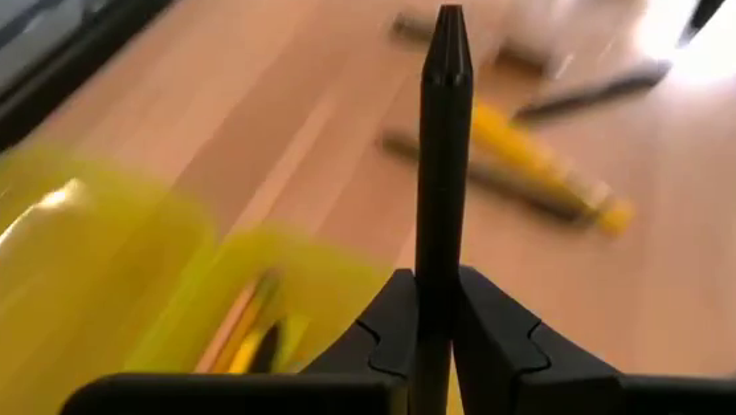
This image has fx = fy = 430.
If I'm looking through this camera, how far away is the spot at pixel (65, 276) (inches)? about 8.9 inches
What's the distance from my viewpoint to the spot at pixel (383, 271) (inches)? about 9.5 inches
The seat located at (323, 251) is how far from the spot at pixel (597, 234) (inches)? not in frame
